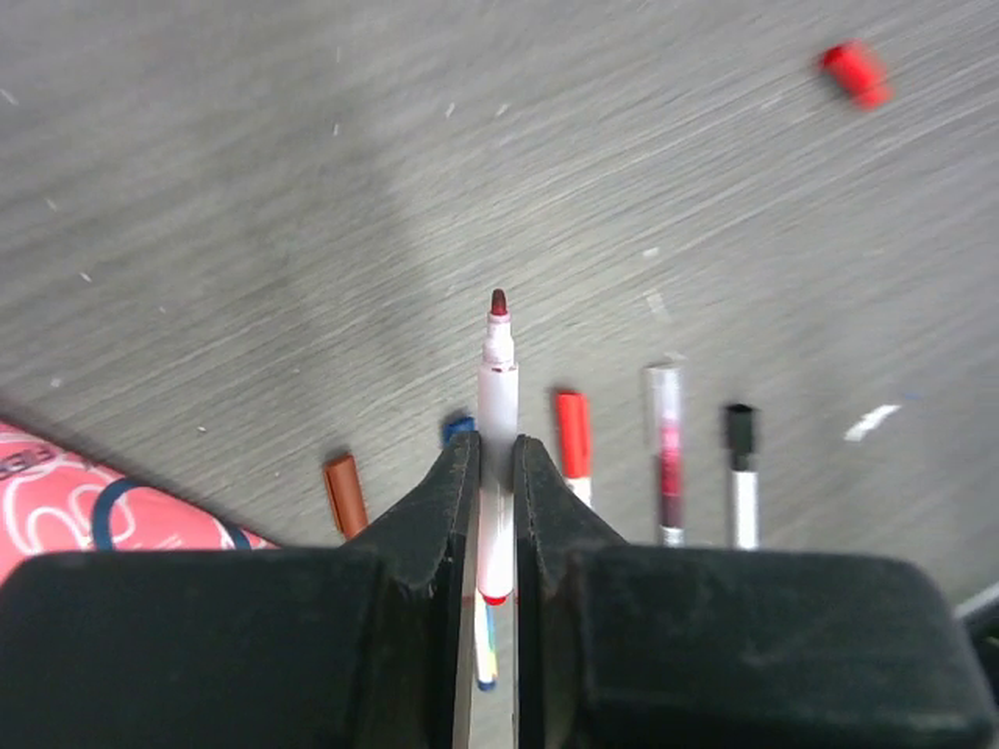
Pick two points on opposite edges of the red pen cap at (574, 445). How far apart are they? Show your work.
Actual size ≈ 4.1 cm
Edge pixels: (570, 393), (578, 477)
Size in pixels = sqrt((578 - 570)^2 + (477 - 393)^2) = 84 px
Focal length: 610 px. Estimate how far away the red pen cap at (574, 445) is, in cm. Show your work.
Depth = focal length * actual size / size in pixels = 610 * 4.1 / 84 = 29.8 cm
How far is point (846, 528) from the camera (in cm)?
34.8
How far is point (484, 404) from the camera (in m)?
0.137
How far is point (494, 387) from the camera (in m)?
0.134
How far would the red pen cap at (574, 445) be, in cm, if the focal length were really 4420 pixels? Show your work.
Depth = focal length * actual size / size in pixels = 4420 * 4.1 / 84 = 215.7 cm
